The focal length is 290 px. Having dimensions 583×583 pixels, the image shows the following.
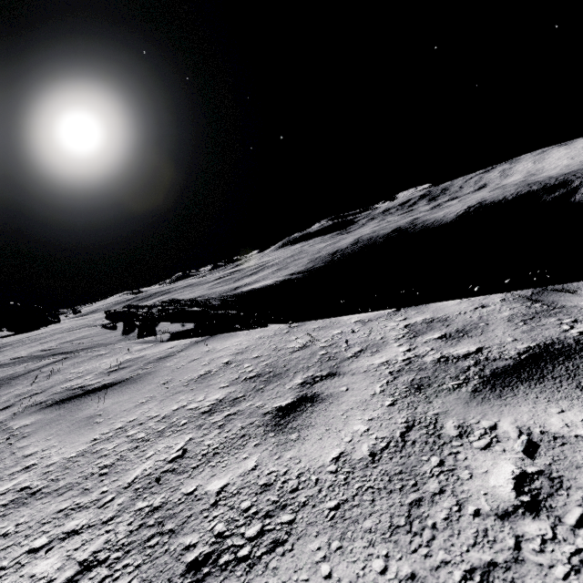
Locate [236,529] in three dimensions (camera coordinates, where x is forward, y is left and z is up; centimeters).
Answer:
(98, 18, -80)

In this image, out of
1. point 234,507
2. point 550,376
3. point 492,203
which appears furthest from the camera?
point 492,203

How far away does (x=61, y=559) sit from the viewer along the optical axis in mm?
1051

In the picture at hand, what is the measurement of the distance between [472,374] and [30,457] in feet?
9.74

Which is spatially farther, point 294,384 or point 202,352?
point 202,352

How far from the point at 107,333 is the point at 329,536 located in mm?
14977

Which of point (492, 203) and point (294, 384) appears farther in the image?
point (492, 203)

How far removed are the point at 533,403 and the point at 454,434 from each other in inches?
15.0

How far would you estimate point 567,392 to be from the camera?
1217mm

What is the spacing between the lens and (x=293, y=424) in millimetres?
1558

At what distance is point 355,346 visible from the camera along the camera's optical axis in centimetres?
257

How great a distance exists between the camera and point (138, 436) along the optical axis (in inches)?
76.1

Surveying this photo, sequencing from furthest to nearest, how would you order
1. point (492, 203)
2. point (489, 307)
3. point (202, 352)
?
point (492, 203), point (202, 352), point (489, 307)

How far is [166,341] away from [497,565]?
9244 mm

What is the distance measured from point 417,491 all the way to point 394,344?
152cm

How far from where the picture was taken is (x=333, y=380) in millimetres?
1992

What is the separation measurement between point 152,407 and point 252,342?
4.53 feet

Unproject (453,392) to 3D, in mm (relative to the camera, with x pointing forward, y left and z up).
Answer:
(1449, -804, -500)

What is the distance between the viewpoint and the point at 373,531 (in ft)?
2.75

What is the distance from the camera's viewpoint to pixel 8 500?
1.57m

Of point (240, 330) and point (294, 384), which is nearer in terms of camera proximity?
point (294, 384)

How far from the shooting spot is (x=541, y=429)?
1.05 metres

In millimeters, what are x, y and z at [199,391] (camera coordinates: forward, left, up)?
(2492, 783, -853)
